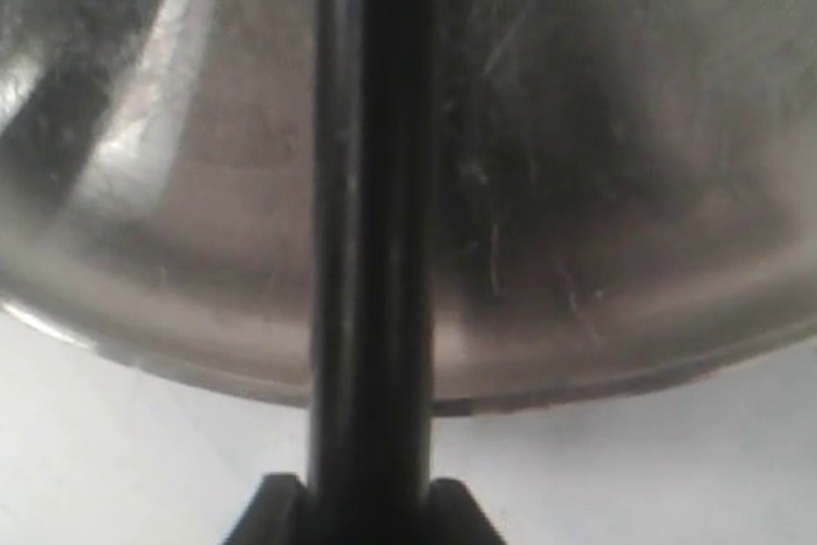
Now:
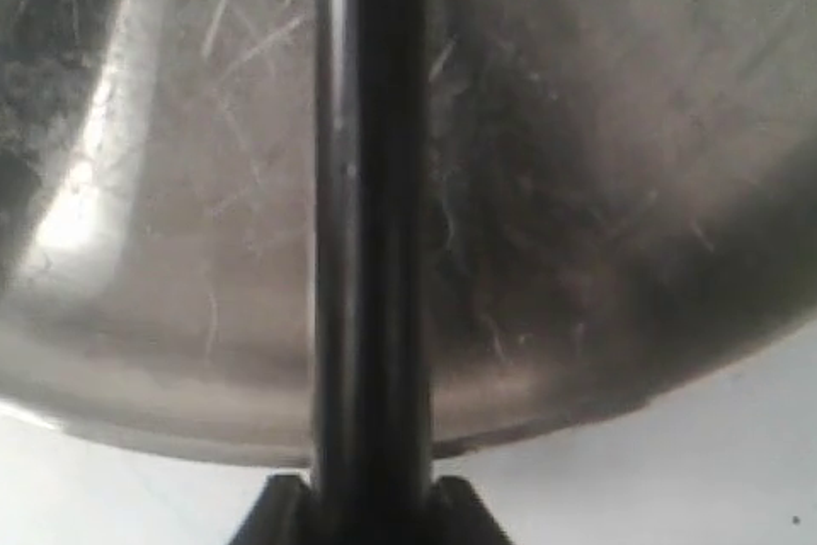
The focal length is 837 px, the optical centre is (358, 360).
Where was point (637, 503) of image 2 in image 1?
[695, 474]
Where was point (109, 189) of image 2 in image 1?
[177, 113]
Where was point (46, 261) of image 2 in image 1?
[108, 185]
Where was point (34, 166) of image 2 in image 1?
[103, 84]
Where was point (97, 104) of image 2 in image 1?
[172, 22]
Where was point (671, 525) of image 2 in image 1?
[728, 499]
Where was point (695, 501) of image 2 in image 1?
[756, 476]
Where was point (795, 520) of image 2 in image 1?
out of view
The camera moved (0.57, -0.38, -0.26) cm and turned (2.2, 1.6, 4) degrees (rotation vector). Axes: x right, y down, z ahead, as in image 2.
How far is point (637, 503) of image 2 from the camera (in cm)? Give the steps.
In image 1: (695, 474)
Lens distortion: small
Without the rotation = (695, 474) rotated by (-2.2, -1.6, -4) degrees = (678, 483)
Shift in x = 678 - 637 = 41 px
Pixels from centre = 678 - 358 = 320 px
Depth = (focal length * move right - pixels from centre * move ahead) / shift = (837 * 0.57 - 320 * (-0.26)) / 41 = (477.09 - (-83.2)) / 41 = 560.29 / 41 = 13.7 cm
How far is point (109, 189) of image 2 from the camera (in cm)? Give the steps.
In image 1: (177, 113)
Lens distortion: small
Without the rotation = (177, 113) rotated by (-2.2, -1.6, -4) degrees = (139, 160)
Shift in x = 139 - 109 = 30 px
Pixels from centre = 139 - 358 = -219 px
Depth = (focal length * move right - pixels from centre * move ahead) / shift = (837 * 0.57 - (-219) * (-0.26)) / 30 = (477.09 - 56.94) / 30 = 420.15 / 30 = 14.0 cm
